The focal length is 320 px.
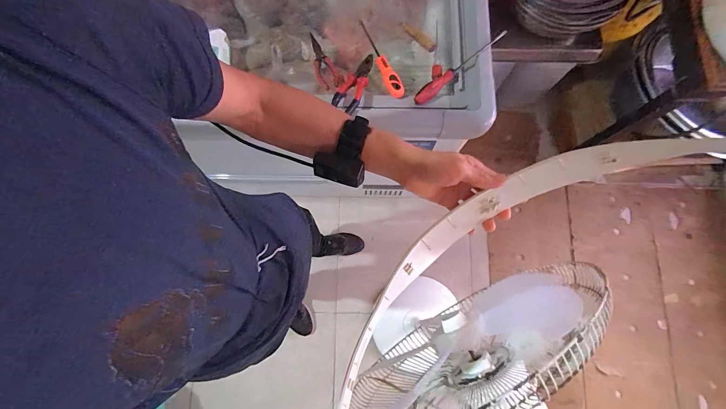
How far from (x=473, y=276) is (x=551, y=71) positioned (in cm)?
85.1

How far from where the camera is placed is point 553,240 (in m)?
1.357

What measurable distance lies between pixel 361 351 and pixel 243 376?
3.752 ft

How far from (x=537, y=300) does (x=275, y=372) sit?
3.950ft

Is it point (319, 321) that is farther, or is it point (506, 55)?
point (319, 321)

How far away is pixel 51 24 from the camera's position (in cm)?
18.8

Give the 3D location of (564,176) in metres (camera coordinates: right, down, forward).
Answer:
(0.242, -0.034, 0.386)

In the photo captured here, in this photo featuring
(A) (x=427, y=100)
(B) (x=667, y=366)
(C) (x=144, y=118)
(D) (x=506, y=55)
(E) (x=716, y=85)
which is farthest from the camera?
(B) (x=667, y=366)

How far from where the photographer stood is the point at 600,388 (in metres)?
1.277

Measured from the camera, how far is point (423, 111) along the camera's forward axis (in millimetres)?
718

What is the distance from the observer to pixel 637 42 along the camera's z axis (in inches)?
49.94

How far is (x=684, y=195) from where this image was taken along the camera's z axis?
140.7cm

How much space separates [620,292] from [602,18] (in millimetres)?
1071

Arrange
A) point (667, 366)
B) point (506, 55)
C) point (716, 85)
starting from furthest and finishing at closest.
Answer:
1. point (667, 366)
2. point (506, 55)
3. point (716, 85)

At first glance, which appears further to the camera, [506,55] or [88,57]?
[506,55]

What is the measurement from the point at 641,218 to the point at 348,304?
1.316 m

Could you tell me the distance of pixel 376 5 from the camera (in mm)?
879

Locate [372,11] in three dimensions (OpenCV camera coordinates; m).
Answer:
(0.027, -0.539, 0.900)

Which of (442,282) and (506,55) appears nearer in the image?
(506,55)

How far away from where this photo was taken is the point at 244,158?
1077 mm

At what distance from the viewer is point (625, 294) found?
53.26 inches

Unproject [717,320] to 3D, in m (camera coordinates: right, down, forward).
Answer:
(1.405, 0.459, 1.276)

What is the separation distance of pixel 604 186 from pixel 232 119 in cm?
160.3
